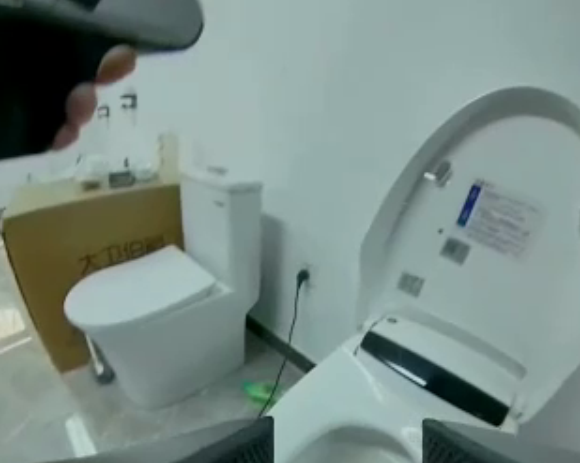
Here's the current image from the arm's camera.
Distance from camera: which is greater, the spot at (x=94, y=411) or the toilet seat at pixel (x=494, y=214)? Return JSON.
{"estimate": "spot at (x=94, y=411)"}

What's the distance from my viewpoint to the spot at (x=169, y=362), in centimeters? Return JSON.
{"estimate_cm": 80.3}

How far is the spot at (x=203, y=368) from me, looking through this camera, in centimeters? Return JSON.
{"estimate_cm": 90.9}

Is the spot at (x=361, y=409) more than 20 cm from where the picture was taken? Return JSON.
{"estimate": true}

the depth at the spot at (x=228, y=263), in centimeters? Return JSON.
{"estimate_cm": 88.8}

